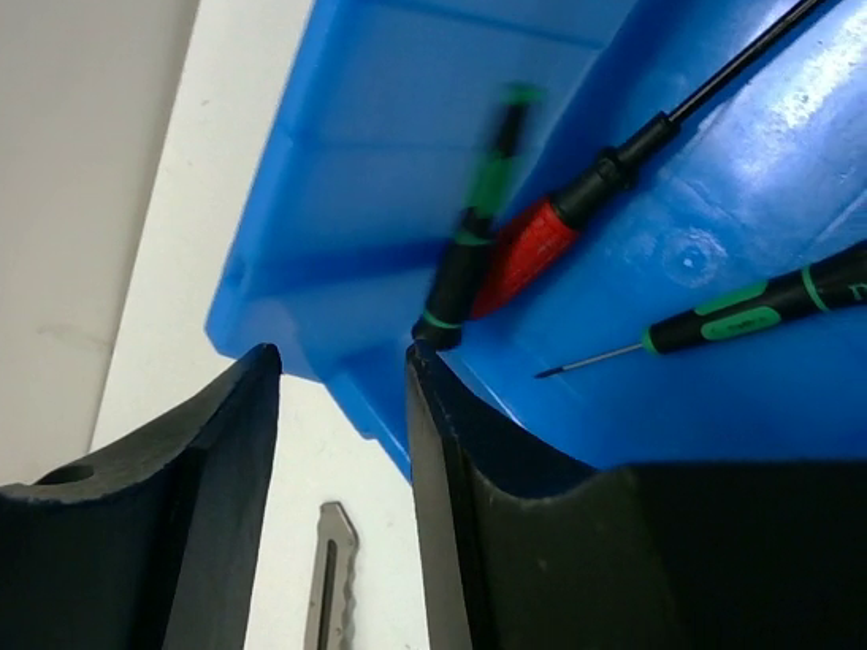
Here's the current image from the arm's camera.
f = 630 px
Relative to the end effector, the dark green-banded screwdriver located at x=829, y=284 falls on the right.
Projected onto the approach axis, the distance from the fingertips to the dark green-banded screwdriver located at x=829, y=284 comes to 1.8 centimetres.
